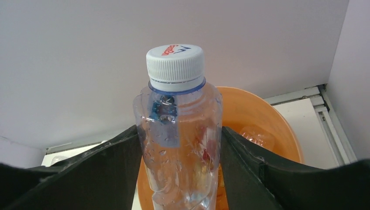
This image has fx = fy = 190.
> What is the distance that the fingertips are from the white cap seen at [176, 68]? [metres]
The gap is 0.066 m.
